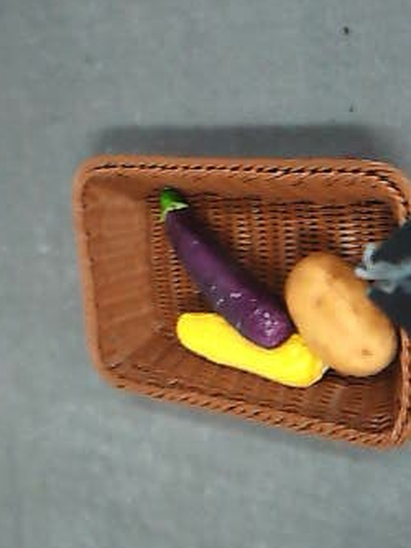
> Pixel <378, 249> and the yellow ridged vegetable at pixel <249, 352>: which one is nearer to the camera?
Pixel <378, 249> is in front.
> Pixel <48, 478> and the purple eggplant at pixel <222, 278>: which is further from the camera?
The farther one is pixel <48, 478>.
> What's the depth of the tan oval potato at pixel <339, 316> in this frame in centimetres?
The tan oval potato at pixel <339, 316> sits about 48 centimetres away.
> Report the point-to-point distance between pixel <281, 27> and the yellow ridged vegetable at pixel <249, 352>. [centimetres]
Just about 23 centimetres.
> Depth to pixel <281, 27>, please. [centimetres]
About 53 centimetres from the camera.
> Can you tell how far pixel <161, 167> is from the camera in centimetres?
54 centimetres, roughly.
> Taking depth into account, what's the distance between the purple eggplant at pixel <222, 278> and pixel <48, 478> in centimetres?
Close to 38 centimetres.
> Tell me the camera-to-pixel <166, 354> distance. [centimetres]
Roughly 61 centimetres from the viewpoint.
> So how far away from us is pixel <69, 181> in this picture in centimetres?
Pixel <69, 181> sits about 68 centimetres away.
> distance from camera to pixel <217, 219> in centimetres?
Pixel <217, 219> sits about 58 centimetres away.
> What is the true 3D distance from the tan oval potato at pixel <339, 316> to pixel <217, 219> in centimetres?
Best guess: 15 centimetres.
